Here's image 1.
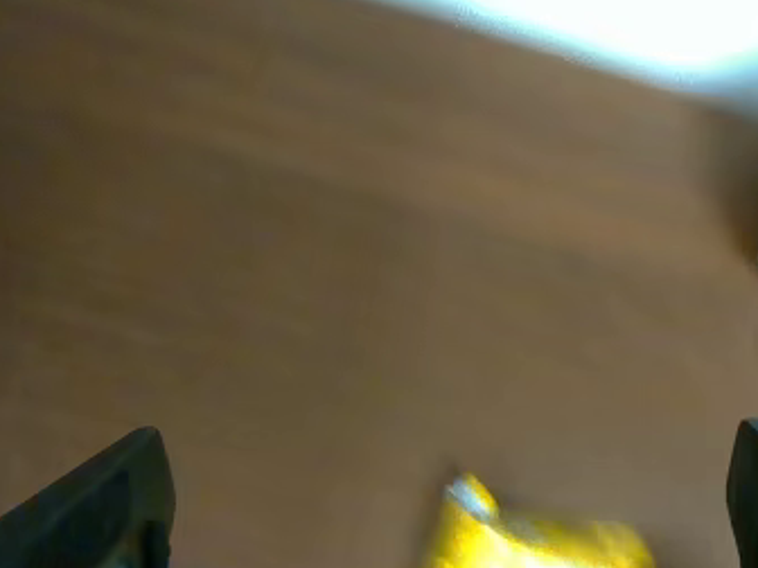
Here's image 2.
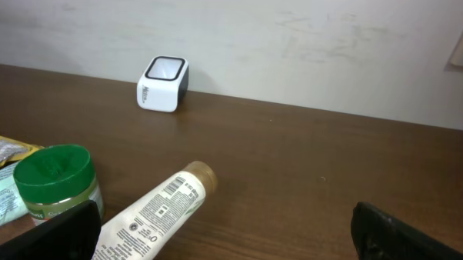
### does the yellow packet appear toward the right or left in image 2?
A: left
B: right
A

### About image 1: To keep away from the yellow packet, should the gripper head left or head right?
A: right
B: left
B

